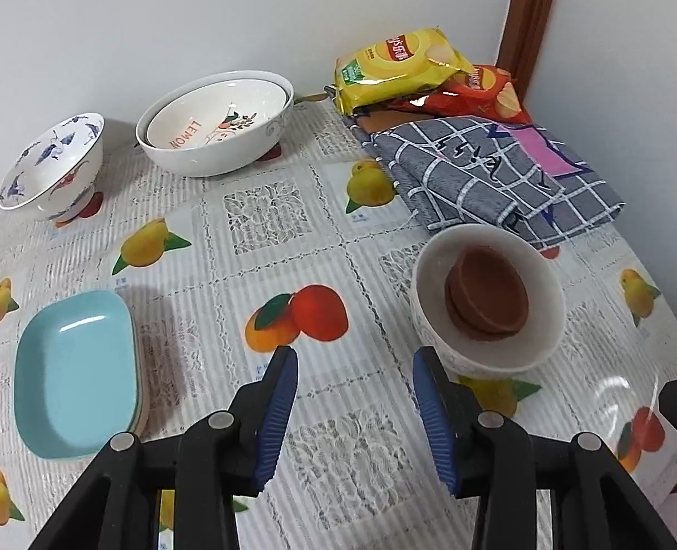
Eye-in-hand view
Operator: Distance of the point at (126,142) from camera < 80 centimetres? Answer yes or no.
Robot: yes
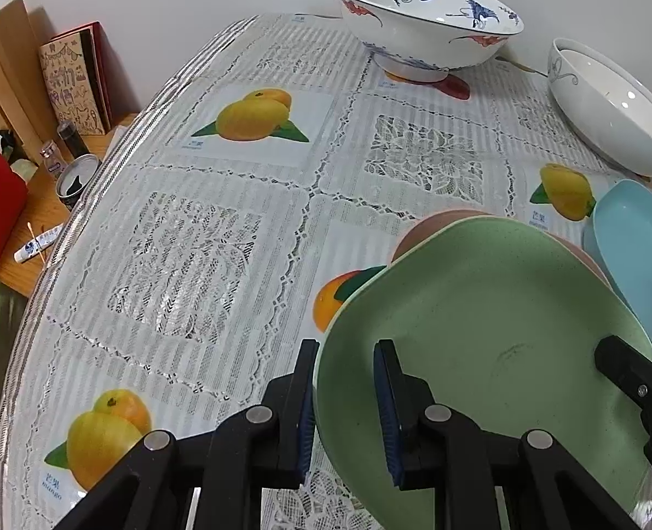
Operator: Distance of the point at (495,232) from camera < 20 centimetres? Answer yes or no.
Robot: yes
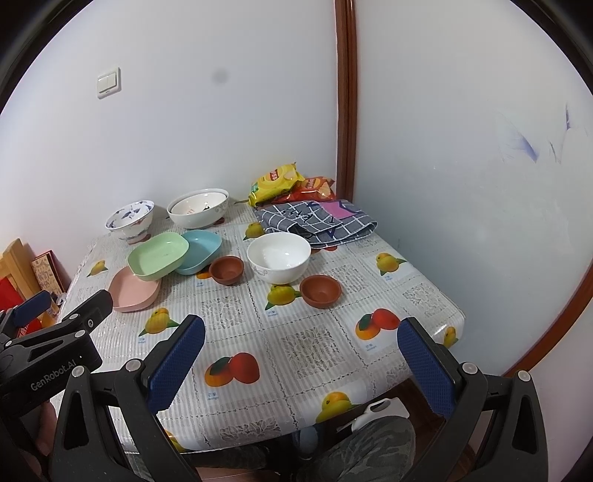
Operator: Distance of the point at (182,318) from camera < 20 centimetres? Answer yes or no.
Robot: no
